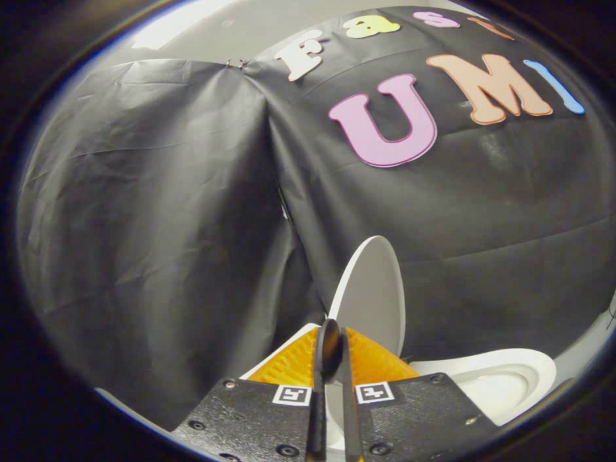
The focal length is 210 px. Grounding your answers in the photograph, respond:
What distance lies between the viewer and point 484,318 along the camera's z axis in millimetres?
422

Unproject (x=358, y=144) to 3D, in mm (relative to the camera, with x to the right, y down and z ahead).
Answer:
(145, -303, 577)

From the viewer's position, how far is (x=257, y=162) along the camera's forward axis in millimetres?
556

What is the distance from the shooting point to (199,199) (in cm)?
39.7

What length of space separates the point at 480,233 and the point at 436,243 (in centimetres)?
13.8

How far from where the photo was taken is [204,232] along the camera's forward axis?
0.379 metres

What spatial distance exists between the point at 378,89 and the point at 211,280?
73.0 centimetres

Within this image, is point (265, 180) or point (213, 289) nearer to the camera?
point (213, 289)

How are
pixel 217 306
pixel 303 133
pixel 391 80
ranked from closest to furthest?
pixel 217 306, pixel 391 80, pixel 303 133

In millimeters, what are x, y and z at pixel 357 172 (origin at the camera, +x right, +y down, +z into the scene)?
(145, -203, 599)

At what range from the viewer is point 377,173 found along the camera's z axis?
0.568m

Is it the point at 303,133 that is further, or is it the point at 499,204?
the point at 303,133

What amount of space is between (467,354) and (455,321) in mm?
206

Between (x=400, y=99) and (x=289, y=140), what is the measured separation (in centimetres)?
40.2

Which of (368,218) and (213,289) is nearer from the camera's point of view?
(213,289)

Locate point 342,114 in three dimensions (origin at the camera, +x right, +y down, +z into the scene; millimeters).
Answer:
(98, -433, 577)

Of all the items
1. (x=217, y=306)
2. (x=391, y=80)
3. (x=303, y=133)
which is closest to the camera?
(x=217, y=306)

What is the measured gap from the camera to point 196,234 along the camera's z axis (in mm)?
366

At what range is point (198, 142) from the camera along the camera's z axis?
0.446m

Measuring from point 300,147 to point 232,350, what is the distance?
0.688 meters

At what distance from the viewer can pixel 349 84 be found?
52.7cm

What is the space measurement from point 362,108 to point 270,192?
1.346 ft

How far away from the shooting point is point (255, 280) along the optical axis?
430 mm
